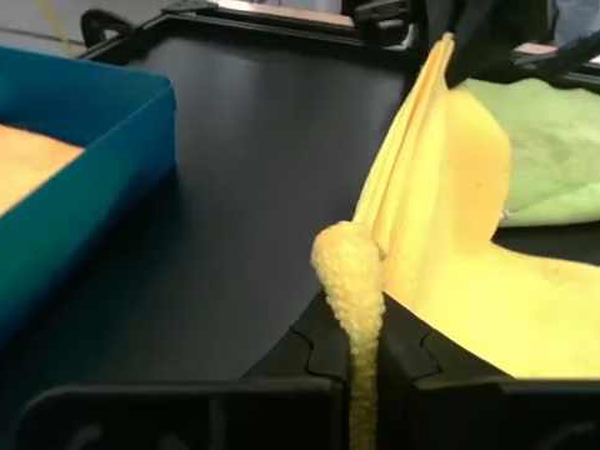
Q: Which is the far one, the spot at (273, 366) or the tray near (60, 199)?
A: the tray near (60, 199)
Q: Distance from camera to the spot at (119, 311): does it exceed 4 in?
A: yes
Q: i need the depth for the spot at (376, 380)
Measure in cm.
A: 7.8 cm
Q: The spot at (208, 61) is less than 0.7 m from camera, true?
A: yes
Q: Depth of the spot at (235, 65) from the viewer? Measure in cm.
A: 45.4 cm
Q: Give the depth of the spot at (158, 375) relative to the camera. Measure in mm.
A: 209 mm
